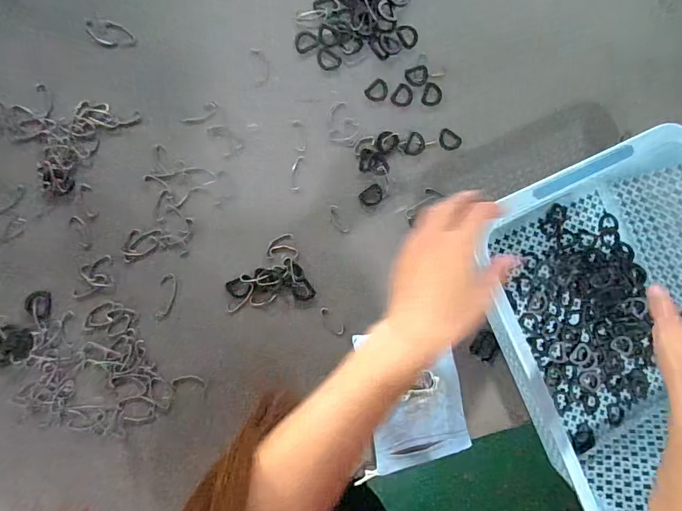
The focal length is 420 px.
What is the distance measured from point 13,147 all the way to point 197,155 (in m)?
0.186

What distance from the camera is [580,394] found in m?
0.538

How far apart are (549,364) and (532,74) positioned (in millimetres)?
385

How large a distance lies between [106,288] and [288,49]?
34.4 cm

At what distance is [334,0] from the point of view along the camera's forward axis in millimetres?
511

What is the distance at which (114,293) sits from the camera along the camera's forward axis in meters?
0.471

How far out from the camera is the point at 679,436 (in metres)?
0.290

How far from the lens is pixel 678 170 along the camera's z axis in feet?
1.505

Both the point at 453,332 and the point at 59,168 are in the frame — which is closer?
the point at 453,332

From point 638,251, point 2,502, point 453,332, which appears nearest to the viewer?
point 453,332

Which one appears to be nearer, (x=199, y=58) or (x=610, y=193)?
(x=199, y=58)

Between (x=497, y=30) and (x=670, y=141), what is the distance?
0.250 metres

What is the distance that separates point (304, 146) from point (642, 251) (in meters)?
0.466

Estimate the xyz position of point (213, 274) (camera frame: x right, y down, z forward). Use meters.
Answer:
(-0.145, 0.021, 0.483)

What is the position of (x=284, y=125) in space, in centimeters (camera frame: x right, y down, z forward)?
(-6.5, -15.2, 49.3)

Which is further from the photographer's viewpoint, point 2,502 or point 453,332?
point 2,502

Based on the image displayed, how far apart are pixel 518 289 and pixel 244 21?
0.471 meters

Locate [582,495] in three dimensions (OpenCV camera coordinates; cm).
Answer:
(25.0, 24.8, 41.6)

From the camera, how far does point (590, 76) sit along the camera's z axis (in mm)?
555

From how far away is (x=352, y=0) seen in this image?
0.510 metres

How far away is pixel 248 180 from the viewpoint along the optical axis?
49.1 cm

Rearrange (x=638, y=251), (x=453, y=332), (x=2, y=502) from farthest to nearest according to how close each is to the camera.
(x=638, y=251) → (x=2, y=502) → (x=453, y=332)

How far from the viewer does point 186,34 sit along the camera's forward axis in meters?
0.489
